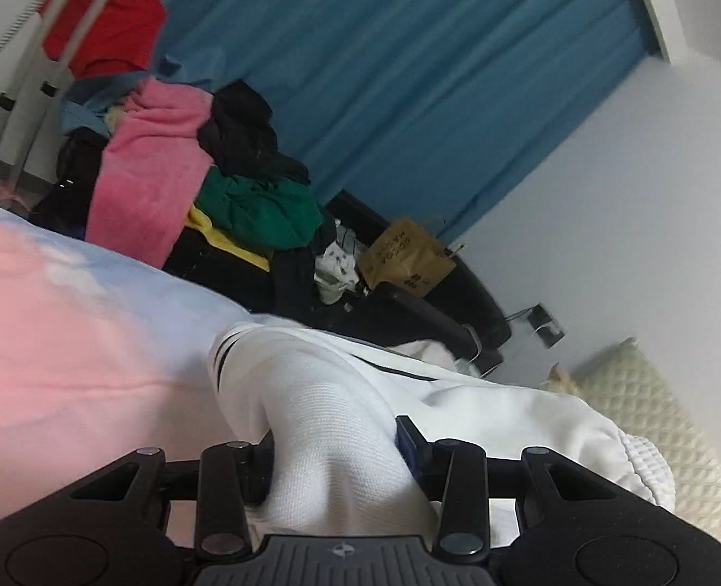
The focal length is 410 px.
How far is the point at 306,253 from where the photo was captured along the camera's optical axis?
43.18 inches

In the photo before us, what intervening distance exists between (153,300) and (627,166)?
1747mm

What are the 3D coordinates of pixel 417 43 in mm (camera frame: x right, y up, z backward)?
(215, 913, -1285)

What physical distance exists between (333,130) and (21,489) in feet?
4.772

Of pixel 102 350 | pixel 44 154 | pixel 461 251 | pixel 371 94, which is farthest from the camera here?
pixel 461 251

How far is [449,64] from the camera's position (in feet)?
4.458

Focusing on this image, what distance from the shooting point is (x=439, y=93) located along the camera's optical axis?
4.626ft

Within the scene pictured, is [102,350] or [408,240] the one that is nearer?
[102,350]

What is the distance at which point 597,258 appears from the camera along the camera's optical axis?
1.381m

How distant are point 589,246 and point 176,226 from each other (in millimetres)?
1427

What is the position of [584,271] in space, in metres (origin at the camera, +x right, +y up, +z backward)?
(0.859, 0.097, -1.406)

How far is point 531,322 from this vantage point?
148.2 centimetres

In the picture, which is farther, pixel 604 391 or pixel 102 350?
pixel 604 391

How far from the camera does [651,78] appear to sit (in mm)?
1382

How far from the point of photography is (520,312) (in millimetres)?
1537

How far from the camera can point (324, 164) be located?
1.515 meters

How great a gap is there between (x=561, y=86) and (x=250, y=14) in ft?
4.254

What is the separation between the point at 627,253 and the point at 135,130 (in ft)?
5.418

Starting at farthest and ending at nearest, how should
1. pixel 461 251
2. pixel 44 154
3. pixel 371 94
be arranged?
pixel 461 251 > pixel 371 94 > pixel 44 154

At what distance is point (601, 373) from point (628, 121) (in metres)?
1.156

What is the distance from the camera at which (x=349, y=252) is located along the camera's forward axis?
146.0cm

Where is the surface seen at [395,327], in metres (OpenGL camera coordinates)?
(0.099, -0.096, -1.151)
